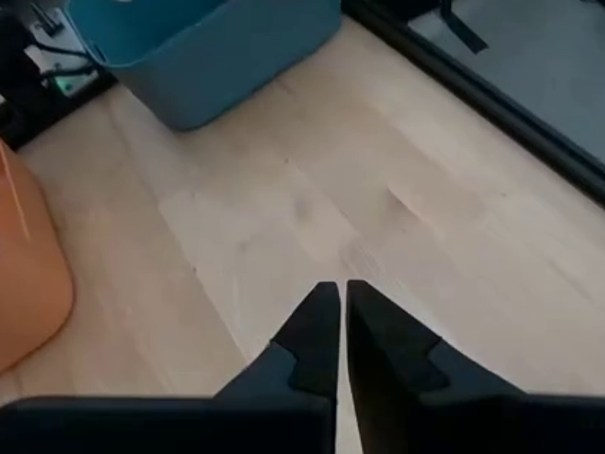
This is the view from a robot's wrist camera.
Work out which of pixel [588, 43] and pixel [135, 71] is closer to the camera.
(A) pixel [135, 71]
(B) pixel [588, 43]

(A) pixel [135, 71]

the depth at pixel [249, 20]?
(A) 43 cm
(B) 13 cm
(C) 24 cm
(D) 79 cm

(A) 43 cm

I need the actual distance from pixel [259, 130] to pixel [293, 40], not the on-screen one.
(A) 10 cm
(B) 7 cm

(A) 10 cm

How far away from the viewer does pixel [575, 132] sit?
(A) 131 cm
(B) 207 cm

(A) 131 cm

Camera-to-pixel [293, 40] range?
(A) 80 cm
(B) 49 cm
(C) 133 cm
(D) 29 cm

(B) 49 cm

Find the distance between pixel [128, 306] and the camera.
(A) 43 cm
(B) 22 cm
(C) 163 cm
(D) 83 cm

(A) 43 cm

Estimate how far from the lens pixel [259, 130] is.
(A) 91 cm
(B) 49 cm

(B) 49 cm

